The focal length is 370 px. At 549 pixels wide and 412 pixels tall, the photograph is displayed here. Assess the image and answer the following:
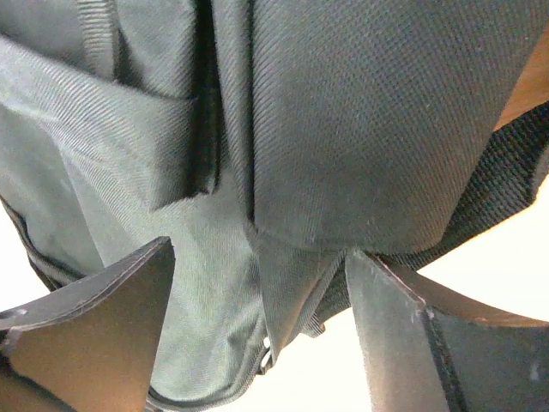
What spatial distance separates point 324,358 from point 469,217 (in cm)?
13.4

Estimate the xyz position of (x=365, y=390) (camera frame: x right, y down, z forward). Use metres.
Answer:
(0.052, 0.106, 0.213)

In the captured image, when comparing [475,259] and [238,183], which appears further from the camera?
[475,259]

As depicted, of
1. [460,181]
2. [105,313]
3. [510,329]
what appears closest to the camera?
[510,329]

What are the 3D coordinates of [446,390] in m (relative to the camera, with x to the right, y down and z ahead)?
(0.031, 0.033, 0.067)

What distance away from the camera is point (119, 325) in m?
0.090

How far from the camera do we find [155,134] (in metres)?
0.114

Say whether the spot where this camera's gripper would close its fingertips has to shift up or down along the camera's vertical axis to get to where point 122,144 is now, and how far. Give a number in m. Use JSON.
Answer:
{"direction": "up", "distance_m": 0.038}

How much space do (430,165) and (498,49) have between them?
1.16 inches

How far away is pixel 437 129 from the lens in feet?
0.298

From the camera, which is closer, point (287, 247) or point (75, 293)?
point (75, 293)

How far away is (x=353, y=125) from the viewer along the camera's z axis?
0.303ft

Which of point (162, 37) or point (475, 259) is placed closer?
point (162, 37)

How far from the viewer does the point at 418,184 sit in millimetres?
100

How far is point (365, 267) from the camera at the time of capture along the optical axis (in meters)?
0.114

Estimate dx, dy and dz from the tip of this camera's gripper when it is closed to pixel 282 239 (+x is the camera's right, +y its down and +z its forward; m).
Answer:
(0.015, -0.006, -0.032)

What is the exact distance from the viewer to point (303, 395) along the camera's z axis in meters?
0.254

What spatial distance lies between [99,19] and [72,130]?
4.4 cm

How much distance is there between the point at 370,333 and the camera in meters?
0.110

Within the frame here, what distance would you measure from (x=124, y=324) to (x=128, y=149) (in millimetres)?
59

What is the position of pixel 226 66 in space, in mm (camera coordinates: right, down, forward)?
(-13, -36, 95)

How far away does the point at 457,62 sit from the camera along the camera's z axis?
82 millimetres

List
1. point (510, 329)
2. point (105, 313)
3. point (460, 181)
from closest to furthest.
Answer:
point (510, 329) < point (105, 313) < point (460, 181)

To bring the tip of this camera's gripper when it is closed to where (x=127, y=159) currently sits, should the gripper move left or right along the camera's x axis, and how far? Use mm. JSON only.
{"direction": "left", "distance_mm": 39}

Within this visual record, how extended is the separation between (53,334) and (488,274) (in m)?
0.146

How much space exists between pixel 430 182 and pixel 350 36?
0.044m

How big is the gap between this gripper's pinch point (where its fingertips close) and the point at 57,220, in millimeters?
181
